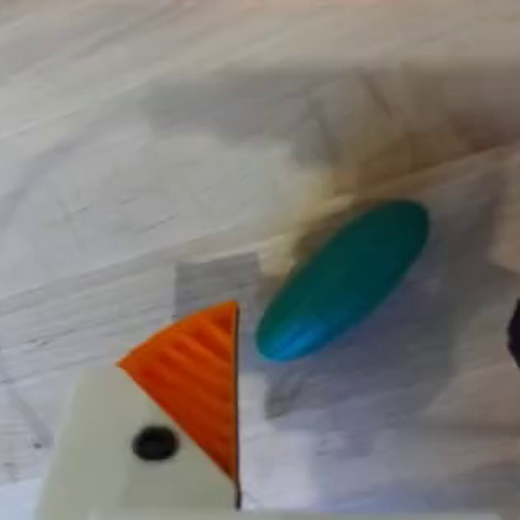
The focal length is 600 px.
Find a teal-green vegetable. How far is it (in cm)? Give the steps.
Pixel: (345, 281)
Endpoints: (259, 353), (424, 207)
Size in pixels = √((424 - 259)² + (353 - 207)²) = 220 px
Actual size ≈ 8.9 cm
Depth = focal length · actual size / size in pixels = 600 · 8.9 / 220 = 24.3 cm
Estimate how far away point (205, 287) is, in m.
0.27
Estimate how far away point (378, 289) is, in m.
0.23
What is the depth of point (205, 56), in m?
0.25
